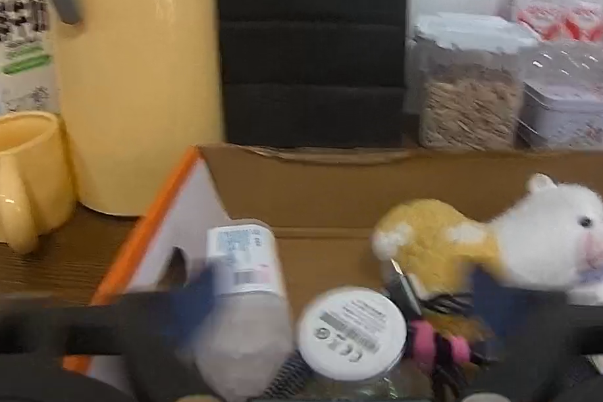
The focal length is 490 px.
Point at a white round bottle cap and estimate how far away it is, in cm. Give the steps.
Position in the image: (349, 331)
Endpoints: (297, 334), (406, 334)
Apparent span = 406 - 297 = 109 px
True span ≈ 4.1 cm
Depth = focal length * true span / apparent span = 490 * 4.1 / 109 = 18.4 cm
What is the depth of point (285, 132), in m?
0.486
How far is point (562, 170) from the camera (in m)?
0.322
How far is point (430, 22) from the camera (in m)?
0.463
